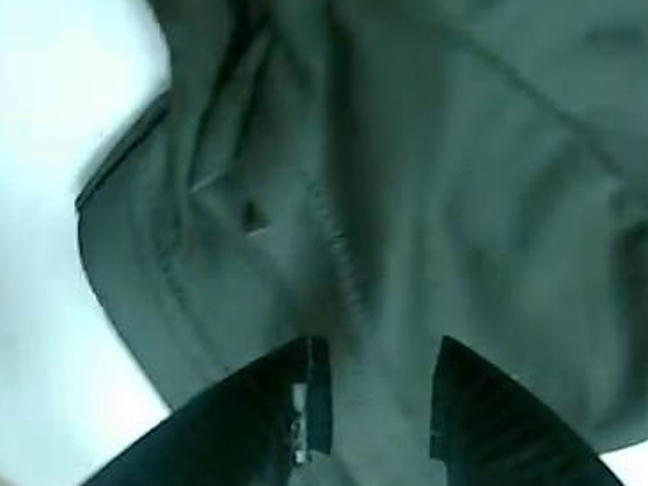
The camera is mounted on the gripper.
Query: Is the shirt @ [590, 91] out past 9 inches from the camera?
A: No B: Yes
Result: A
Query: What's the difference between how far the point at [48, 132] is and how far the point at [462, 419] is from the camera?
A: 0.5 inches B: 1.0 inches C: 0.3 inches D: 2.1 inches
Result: D
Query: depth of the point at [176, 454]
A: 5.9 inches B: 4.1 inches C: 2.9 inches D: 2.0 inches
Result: B
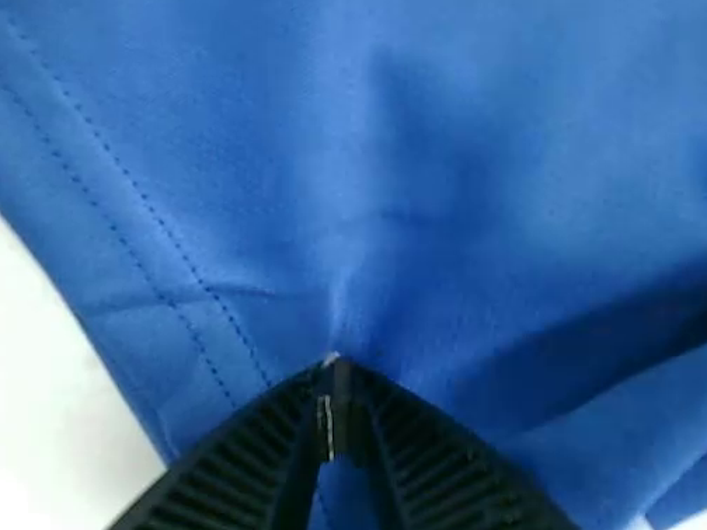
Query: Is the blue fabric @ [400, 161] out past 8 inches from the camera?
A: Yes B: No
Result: B
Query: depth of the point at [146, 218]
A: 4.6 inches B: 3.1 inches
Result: A
